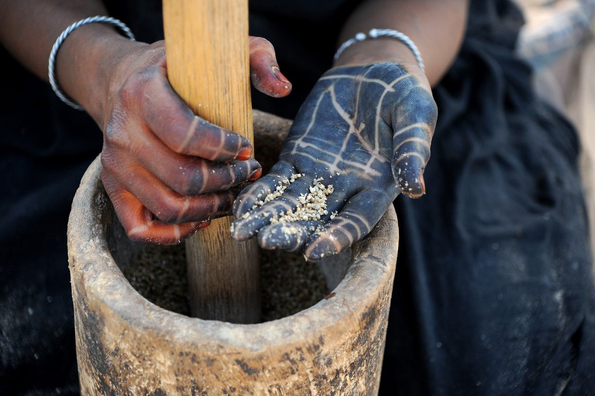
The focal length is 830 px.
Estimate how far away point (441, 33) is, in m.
0.680
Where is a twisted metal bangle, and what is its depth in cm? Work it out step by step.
Pixel: (63, 38)
Endpoints: (51, 84), (106, 16)
Span in pixels = √((106 - 51)² + (84 - 16)²) = 87 px
Real span ≈ 6.0 cm
Depth = focal length · real span / span in pixels = 830 · 6.0 / 87 = 57.2 cm
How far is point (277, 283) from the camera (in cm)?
60.7
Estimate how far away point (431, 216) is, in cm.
68.2
